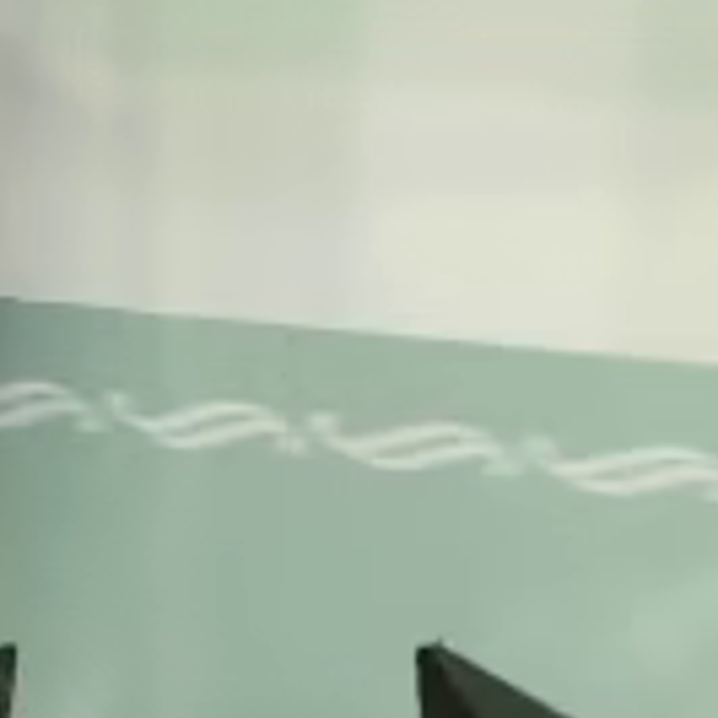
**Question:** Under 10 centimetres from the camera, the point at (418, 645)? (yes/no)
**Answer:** no

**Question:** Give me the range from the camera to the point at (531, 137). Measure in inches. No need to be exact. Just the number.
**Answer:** 8

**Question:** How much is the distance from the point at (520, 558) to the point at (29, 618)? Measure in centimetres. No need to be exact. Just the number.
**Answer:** 10

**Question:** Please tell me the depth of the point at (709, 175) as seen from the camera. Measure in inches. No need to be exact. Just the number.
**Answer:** 8

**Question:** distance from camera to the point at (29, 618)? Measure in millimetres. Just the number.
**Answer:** 240

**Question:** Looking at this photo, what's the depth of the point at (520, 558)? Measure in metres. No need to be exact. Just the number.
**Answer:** 0.23

